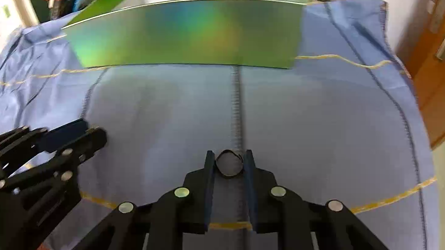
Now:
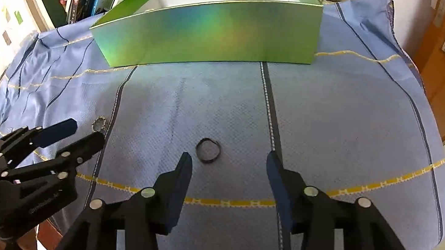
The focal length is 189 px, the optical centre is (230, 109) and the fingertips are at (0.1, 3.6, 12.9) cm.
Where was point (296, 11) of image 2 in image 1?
[277, 10]
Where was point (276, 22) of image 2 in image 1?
[256, 21]
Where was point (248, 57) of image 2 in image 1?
[227, 60]
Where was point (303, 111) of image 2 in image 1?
[280, 120]
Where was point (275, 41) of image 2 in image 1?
[253, 43]
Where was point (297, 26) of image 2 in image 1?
[277, 26]
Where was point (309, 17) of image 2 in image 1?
[290, 16]
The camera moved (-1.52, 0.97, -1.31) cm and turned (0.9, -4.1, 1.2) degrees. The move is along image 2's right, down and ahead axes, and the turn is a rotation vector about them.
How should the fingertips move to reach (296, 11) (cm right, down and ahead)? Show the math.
Same point in image 1: (277, 10)
Lens distortion: too large to triangulate
Depth ≈ 14.8 cm
Right of the camera ≈ 6.0 cm
Down from the camera ≈ -8.9 cm
Offset = (right, down, depth) - fingertips = (6.0, -8.9, 14.8) - (0.1, 3.6, 12.9) = (5.9, -12.5, 1.9) cm
If I closed now, would that point be between the fingertips? no
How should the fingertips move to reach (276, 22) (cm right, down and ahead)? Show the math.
Same point in image 1: (256, 21)
Lens distortion: too large to triangulate
Depth ≈ 16.1 cm
Right of the camera ≈ 4.3 cm
Down from the camera ≈ -8.2 cm
Offset = (right, down, depth) - fingertips = (4.3, -8.2, 16.1) - (0.1, 3.6, 12.9) = (4.2, -11.8, 3.2) cm
If I closed now, would that point be between the fingertips? no
